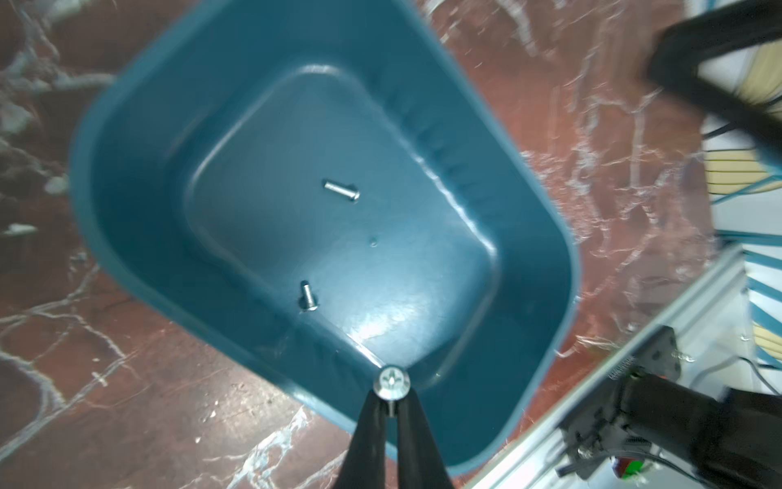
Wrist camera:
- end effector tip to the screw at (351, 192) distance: 13 centimetres.
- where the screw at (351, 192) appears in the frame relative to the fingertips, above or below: Above.
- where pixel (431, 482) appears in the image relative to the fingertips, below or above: Below.
